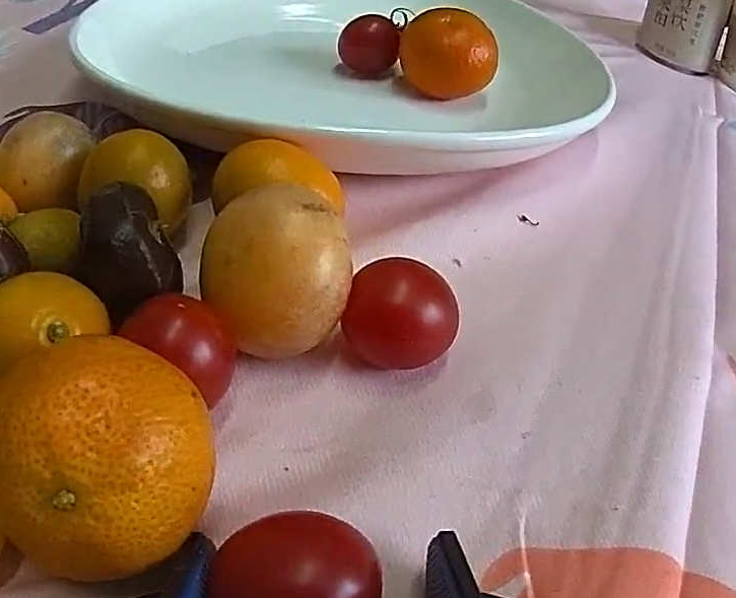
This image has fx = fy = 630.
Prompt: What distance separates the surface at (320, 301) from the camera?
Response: It's 147mm away.

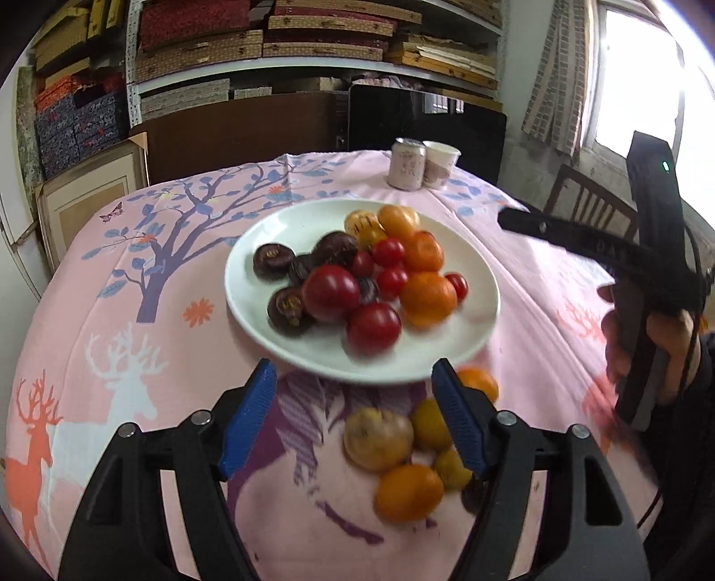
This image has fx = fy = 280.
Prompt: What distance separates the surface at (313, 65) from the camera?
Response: It's 852mm away.

